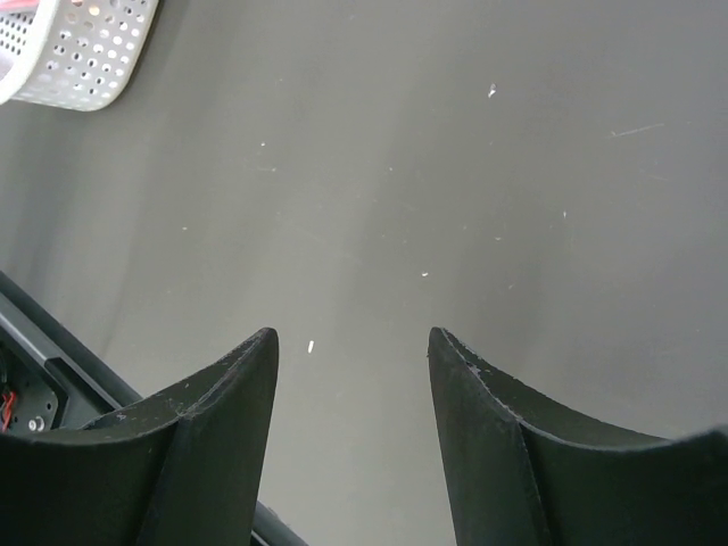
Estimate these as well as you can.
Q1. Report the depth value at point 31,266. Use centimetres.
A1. 44

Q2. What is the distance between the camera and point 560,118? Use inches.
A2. 9

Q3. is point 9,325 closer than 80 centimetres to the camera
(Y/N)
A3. Y

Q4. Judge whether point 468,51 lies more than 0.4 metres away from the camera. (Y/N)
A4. N

